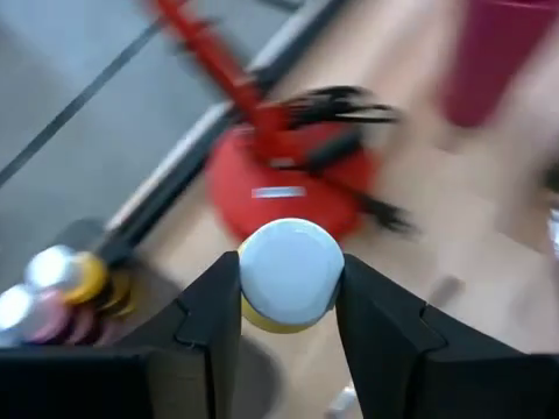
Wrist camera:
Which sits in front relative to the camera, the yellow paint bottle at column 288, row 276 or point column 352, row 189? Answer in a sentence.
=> Of the yellow paint bottle at column 288, row 276 and point column 352, row 189, the one in front from the camera's view is the yellow paint bottle at column 288, row 276.
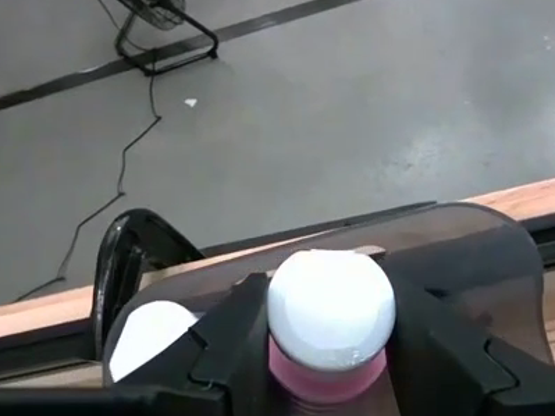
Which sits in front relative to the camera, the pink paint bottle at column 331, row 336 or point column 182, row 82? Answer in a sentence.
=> Of the pink paint bottle at column 331, row 336 and point column 182, row 82, the one in front from the camera's view is the pink paint bottle at column 331, row 336.
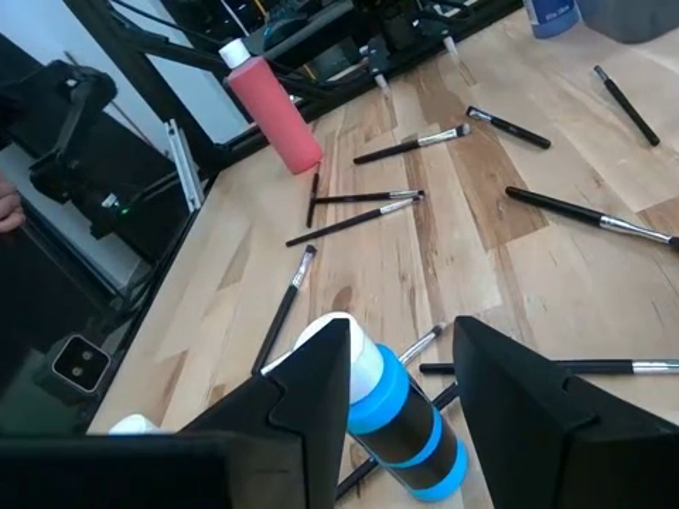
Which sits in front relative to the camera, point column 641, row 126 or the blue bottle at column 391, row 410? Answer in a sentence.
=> Of point column 641, row 126 and the blue bottle at column 391, row 410, the one in front from the camera's view is the blue bottle at column 391, row 410.
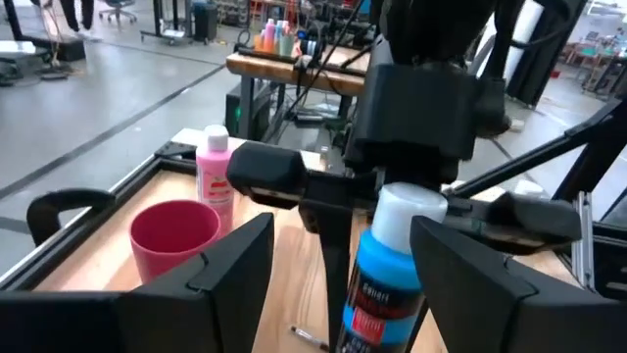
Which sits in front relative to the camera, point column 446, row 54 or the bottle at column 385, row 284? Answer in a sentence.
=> Of point column 446, row 54 and the bottle at column 385, row 284, the one in front from the camera's view is the bottle at column 385, row 284.
